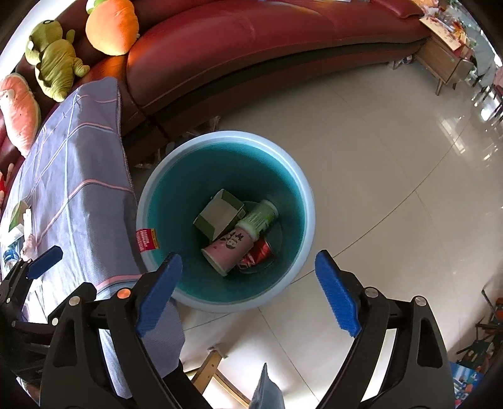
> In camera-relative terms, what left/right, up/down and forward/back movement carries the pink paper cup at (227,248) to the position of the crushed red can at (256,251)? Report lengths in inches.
2.1 inches right, then 0.7 inches down, then 1.9 inches forward
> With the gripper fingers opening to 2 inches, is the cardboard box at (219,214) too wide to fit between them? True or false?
true
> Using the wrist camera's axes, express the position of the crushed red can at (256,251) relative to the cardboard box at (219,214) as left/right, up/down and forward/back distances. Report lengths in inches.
2.9 inches right, then 3.0 inches down, then 0.4 inches forward
